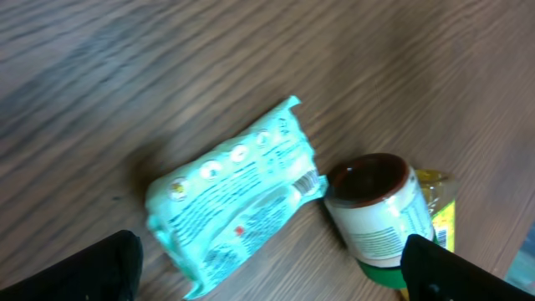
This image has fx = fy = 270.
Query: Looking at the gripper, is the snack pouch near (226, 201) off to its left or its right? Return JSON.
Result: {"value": "left"}
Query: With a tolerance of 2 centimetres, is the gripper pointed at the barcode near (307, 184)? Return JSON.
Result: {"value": false}
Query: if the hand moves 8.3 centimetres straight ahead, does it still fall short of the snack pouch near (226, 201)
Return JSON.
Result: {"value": false}
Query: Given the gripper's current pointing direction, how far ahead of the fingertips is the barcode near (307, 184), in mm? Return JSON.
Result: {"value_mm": 92}
